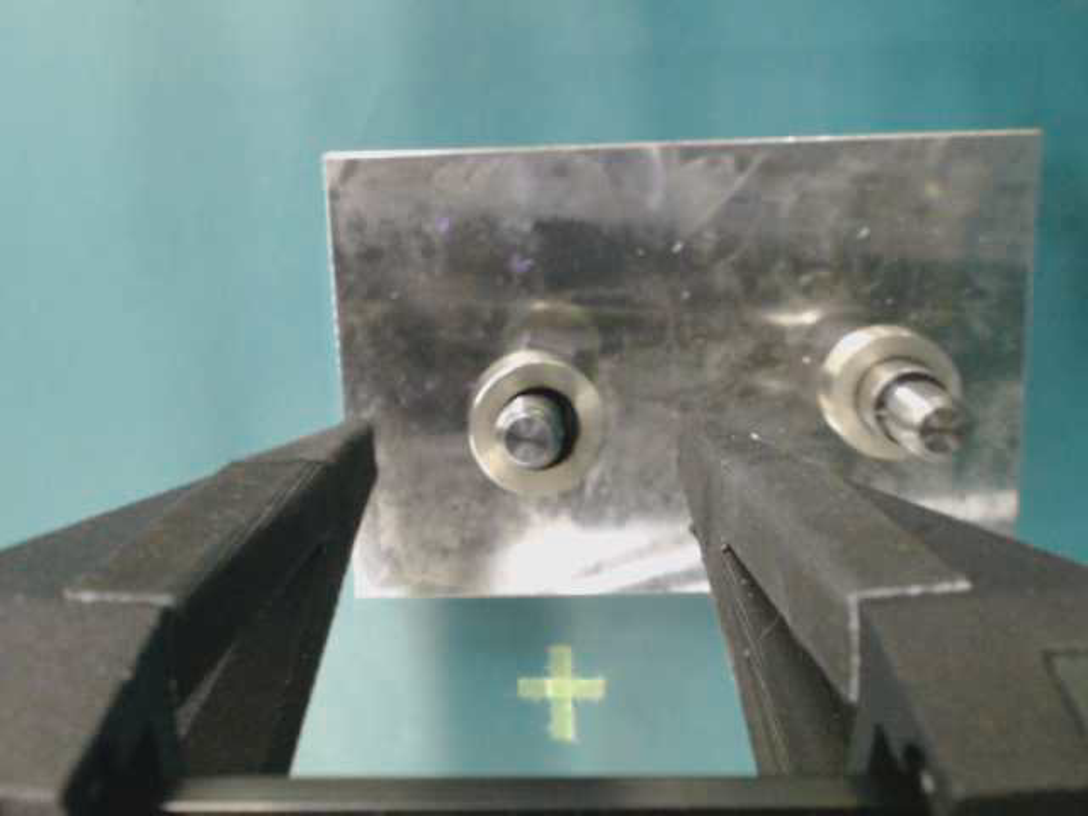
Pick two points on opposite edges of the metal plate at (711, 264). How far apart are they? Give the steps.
Real span ≈ 14.7 cm
Edge pixels: (343, 377), (1023, 355)
Span in pixels = sqrt((1023 - 343)^2 + (377 - 355)^2) = 680 px
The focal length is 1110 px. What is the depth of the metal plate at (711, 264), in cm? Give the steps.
Distance from the camera = focal length * real span / span in pixels = 1110 * 14.7 / 680 = 24.0 cm
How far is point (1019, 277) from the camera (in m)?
0.23
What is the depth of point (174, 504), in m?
0.11
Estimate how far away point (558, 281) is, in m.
0.24
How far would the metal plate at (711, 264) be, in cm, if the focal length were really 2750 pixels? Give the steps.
Distance from the camera = focal length * real span / span in pixels = 2750 * 14.7 / 680 = 59.4 cm
